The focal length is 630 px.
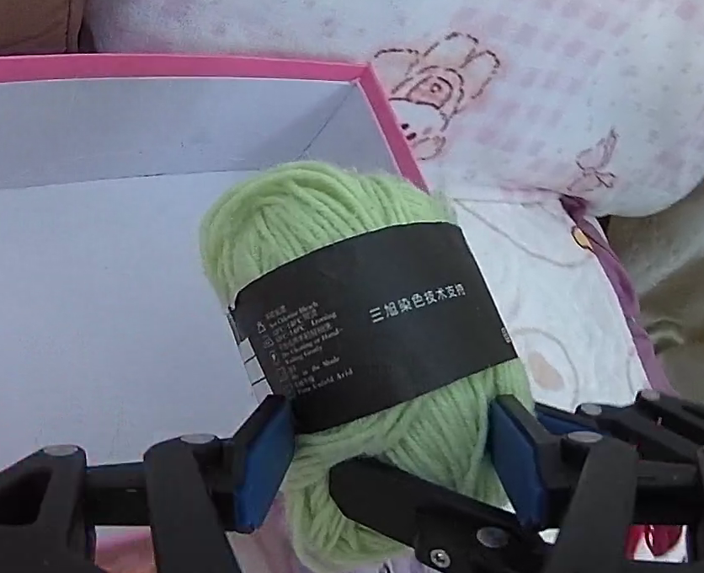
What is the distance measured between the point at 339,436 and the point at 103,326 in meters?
0.213

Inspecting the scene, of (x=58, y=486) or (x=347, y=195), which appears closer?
(x=58, y=486)

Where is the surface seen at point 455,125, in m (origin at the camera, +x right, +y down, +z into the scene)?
(0.070, -0.110, 0.416)

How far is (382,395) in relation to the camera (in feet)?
0.472

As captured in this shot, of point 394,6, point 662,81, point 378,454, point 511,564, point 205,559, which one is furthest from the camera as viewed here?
point 662,81

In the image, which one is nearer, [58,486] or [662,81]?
[58,486]

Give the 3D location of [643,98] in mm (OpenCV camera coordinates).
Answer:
(236, -152, 455)

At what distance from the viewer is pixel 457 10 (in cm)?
33.1

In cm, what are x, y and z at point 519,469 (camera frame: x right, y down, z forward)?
(3.4, 3.8, 12.1)

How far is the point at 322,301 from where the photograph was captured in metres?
0.148

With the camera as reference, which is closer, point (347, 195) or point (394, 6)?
point (347, 195)

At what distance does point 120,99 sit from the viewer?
28.7cm

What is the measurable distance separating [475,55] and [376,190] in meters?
0.251

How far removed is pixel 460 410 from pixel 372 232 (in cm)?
4.8

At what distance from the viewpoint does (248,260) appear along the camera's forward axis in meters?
0.158

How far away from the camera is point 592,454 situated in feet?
0.315

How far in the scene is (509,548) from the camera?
0.114 meters

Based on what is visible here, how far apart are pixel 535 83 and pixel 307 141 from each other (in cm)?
16.4

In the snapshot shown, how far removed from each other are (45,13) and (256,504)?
0.248 meters

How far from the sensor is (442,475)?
0.483ft

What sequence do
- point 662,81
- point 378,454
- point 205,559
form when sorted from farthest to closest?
1. point 662,81
2. point 378,454
3. point 205,559

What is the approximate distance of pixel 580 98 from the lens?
17.09 inches

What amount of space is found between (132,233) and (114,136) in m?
0.060
